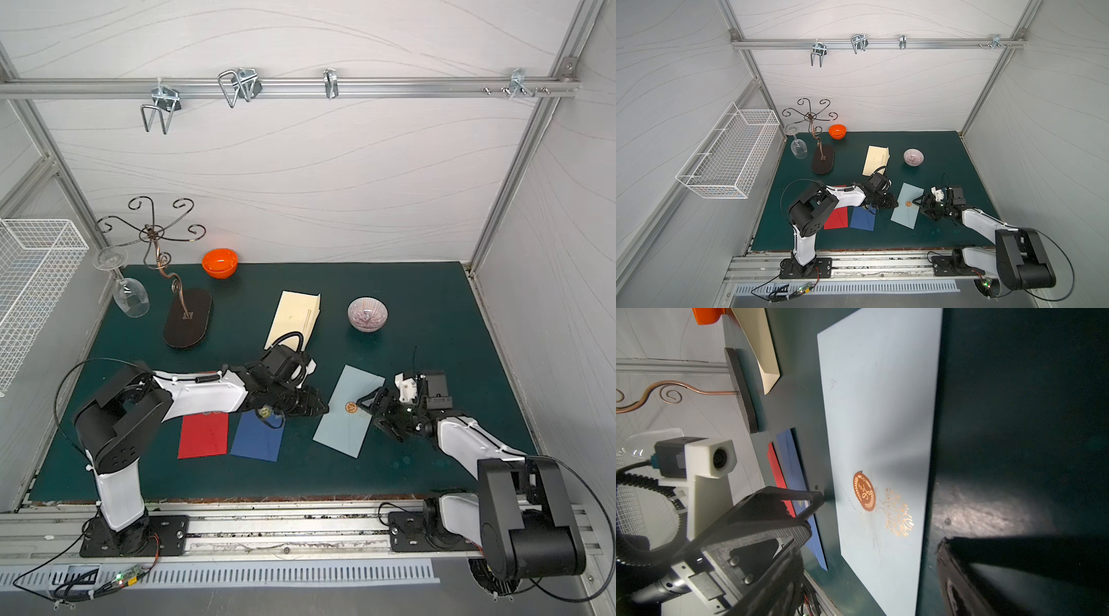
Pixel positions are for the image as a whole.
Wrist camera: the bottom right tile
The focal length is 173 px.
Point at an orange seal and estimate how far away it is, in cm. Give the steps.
Position in the image: (864, 491)
Edge pixels: (856, 473), (872, 509)
Apparent size = √((872 − 856)² + (509 − 473)²) = 39 px
Real size ≈ 3.1 cm
Depth = focal length × real size / apparent size = 173 × 3.1 / 39 = 13.8 cm
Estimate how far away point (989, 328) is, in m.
0.060
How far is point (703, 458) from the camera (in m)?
0.146
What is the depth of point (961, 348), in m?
0.068
